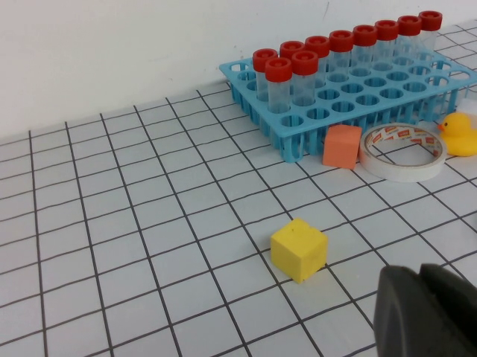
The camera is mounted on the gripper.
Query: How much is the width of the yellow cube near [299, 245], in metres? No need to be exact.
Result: Looks like 0.05 metres.
